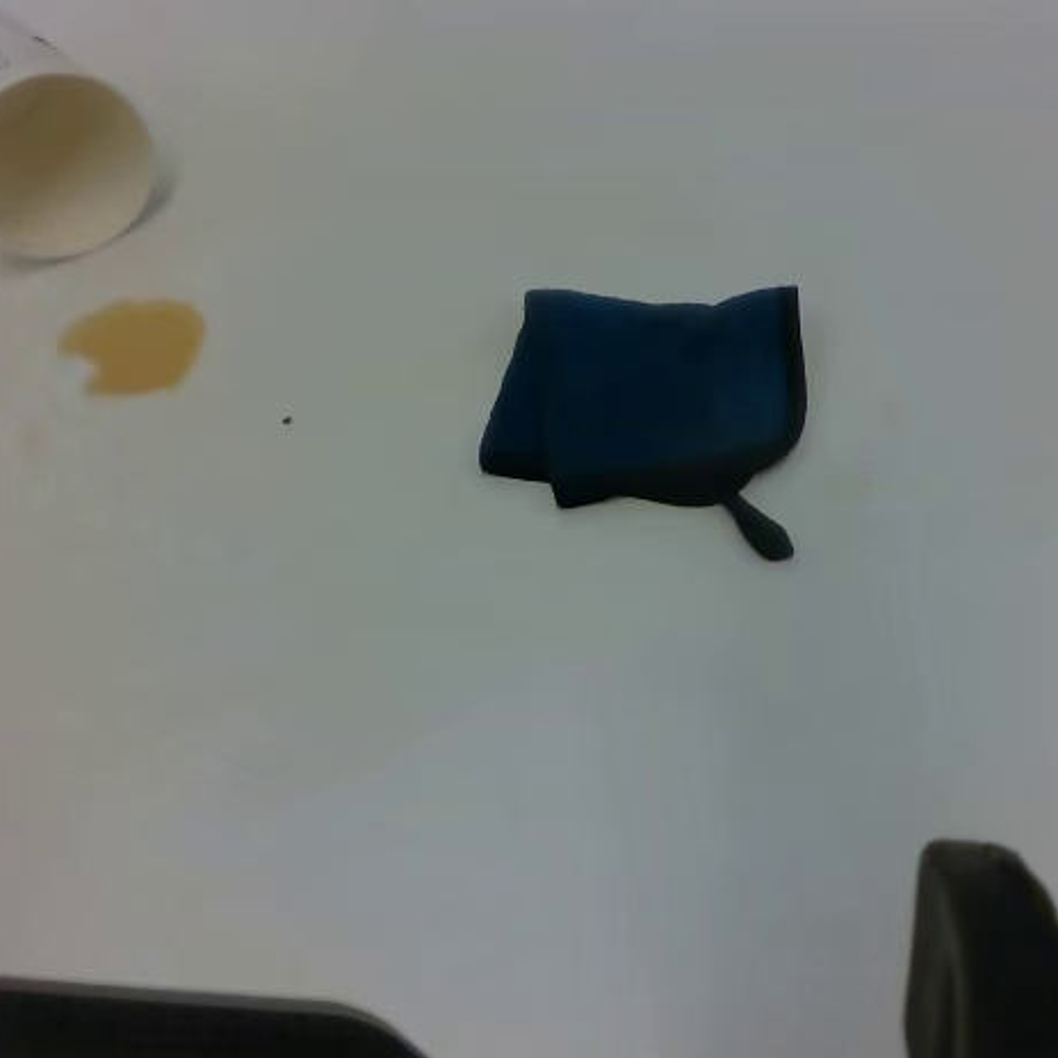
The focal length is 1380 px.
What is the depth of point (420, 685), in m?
0.532
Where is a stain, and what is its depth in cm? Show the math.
Pixel: (144, 343)
Opposite edges: (58, 348), (199, 348)
Size in pixels = 199 − 58 = 141 px
Actual size ≈ 6.5 cm
Distance from the camera = focal length × actual size / size in pixels = 1380 × 6.5 / 141 = 63.6 cm
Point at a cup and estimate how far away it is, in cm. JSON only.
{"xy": [49, 147], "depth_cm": 66.3}
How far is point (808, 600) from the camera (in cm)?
54.2
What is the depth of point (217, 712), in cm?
53.1
